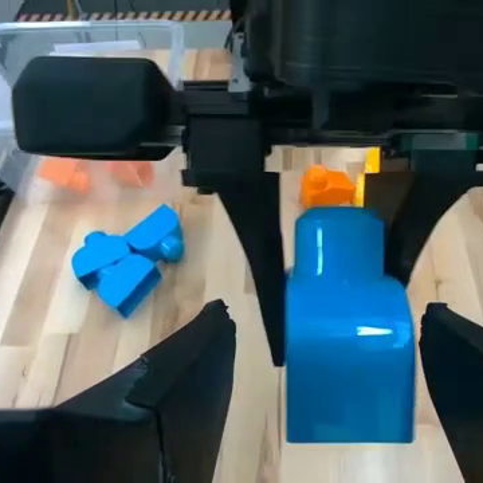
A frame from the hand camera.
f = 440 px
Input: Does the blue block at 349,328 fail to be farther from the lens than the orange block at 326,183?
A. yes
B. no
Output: A.
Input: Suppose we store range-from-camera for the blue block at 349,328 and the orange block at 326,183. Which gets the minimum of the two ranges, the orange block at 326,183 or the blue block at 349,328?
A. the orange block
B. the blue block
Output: B.
